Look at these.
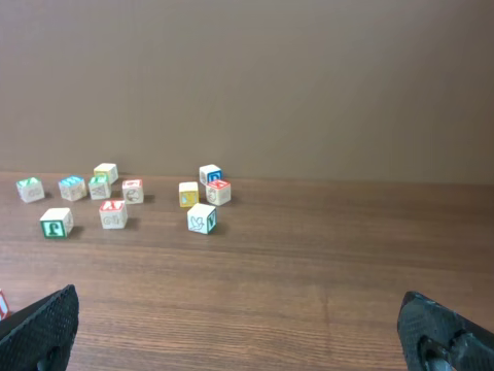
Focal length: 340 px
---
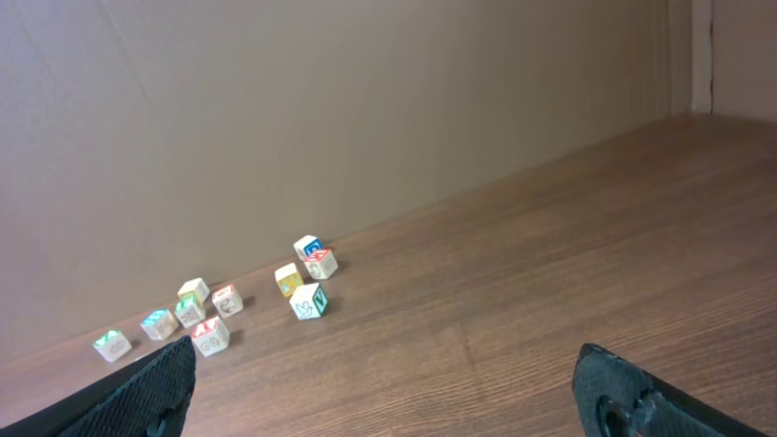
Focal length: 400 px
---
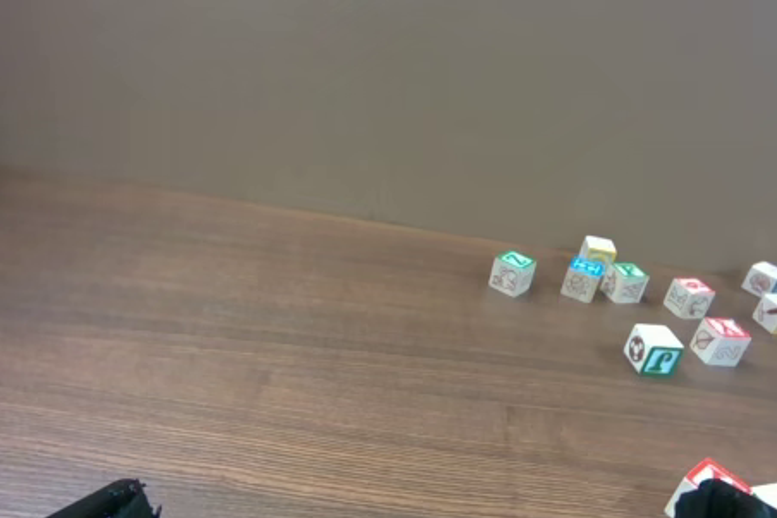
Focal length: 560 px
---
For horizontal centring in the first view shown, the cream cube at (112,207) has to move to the right.
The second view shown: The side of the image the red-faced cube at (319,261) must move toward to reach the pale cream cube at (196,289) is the left.
